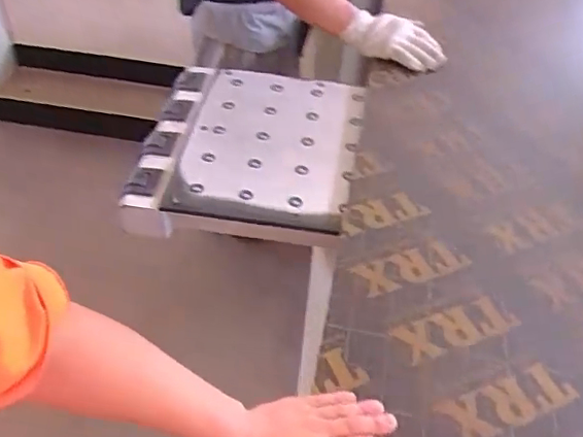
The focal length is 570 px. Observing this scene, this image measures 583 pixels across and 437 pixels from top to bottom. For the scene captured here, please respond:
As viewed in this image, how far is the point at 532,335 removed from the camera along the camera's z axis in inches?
28.68

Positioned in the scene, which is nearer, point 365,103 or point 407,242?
point 407,242

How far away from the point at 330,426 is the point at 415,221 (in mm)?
365

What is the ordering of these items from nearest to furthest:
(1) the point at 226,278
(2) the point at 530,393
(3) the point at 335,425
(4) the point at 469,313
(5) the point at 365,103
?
(3) the point at 335,425 → (2) the point at 530,393 → (4) the point at 469,313 → (5) the point at 365,103 → (1) the point at 226,278

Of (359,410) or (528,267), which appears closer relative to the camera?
(359,410)

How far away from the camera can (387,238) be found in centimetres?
83.2

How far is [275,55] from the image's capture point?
155.2 cm

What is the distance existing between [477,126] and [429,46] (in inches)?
8.94

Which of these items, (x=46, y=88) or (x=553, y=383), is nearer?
(x=553, y=383)

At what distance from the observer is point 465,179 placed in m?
0.93

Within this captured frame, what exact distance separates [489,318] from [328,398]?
25.2 centimetres

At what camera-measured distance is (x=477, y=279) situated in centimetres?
77.5

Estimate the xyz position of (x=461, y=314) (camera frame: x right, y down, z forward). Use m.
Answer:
(0.221, 0.125, 0.741)

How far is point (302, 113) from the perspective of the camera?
1060 mm

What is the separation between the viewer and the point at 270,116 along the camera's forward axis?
1046 millimetres

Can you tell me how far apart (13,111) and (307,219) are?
2143 mm

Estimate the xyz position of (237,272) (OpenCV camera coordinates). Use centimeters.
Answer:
(-22.8, 22.8, 240.9)

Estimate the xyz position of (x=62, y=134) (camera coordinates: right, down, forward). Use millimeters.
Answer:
(-1035, -379, 2584)

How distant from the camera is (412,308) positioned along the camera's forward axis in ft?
2.45

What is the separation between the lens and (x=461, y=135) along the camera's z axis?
3.348 feet

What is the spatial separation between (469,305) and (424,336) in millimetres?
78

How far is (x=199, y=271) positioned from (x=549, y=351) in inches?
75.83

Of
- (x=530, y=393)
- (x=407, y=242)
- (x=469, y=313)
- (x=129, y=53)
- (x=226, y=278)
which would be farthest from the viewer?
(x=129, y=53)
